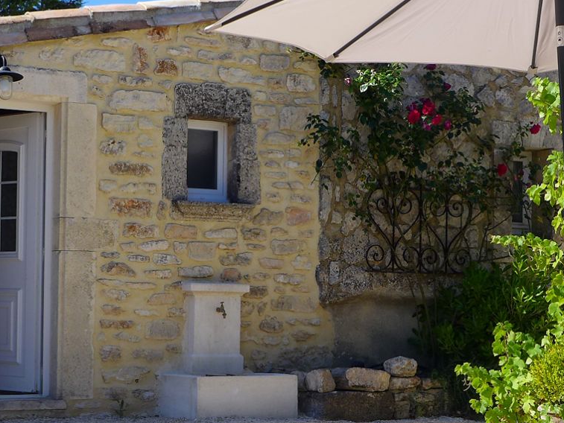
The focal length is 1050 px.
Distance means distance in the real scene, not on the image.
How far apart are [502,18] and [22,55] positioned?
324 cm

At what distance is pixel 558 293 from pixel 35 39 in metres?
3.67

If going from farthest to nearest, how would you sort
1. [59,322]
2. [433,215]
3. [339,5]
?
1. [433,215]
2. [59,322]
3. [339,5]

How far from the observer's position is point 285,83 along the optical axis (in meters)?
7.48

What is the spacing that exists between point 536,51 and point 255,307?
10.0 ft

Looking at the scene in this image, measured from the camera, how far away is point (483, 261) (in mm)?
8006

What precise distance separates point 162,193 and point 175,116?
1.76ft

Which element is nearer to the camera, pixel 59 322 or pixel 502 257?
pixel 59 322

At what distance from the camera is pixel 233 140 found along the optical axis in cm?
731

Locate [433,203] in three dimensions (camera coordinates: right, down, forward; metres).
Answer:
(1.12, -0.06, 7.76)

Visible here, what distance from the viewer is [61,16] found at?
6.75 metres

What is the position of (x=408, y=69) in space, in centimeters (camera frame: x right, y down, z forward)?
(95, -106, 792)

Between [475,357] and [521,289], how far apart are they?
0.57 meters

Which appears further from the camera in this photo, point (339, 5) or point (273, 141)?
point (273, 141)

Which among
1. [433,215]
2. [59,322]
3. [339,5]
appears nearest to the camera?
[339,5]

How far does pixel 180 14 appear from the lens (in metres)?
7.08

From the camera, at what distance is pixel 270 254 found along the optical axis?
7.30 m

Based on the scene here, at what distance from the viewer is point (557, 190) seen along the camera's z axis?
4.95m

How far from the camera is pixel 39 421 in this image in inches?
251

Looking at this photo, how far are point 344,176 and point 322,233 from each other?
46 cm

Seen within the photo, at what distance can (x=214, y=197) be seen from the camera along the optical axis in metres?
7.37

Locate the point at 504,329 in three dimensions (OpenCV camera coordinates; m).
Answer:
(1.08, 0.57, 5.07)
